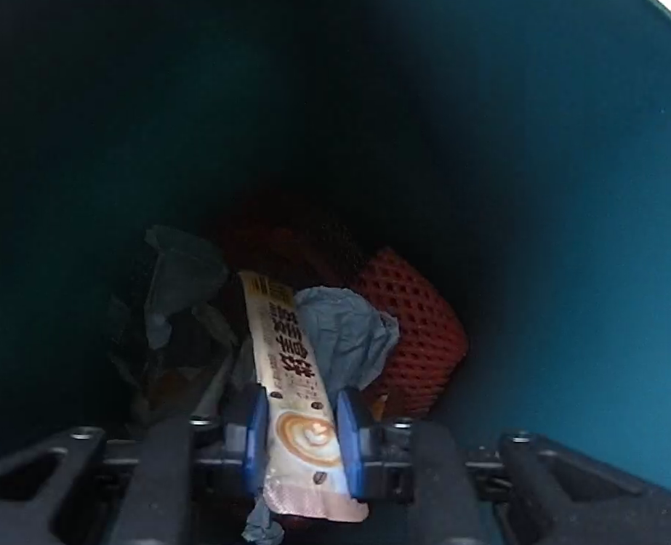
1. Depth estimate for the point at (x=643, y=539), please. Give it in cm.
5.6
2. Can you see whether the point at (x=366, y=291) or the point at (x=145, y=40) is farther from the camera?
point at (x=366, y=291)
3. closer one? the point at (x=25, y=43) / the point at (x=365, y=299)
point at (x=25, y=43)
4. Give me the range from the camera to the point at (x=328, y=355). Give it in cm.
31.2
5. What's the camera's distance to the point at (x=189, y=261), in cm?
30.6
